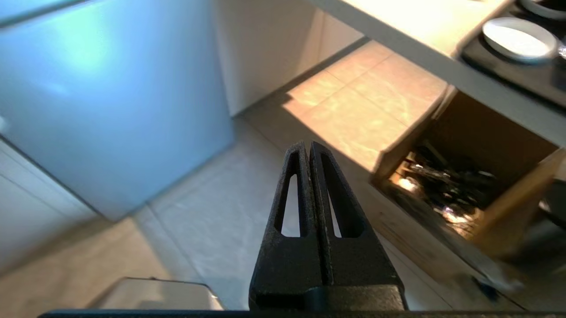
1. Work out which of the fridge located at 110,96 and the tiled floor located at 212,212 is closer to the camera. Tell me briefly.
The nearer one is the fridge.
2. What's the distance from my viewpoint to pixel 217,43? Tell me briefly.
That's 1.030 m.
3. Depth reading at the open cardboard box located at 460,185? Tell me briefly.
It's 1.197 m away.
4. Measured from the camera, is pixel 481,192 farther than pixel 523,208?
Yes
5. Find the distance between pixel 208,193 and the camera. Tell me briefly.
1.254 m or so.
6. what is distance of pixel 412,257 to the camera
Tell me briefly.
It's about 1.074 m away.
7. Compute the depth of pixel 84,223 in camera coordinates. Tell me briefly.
It's roughly 1.157 m from the lens.
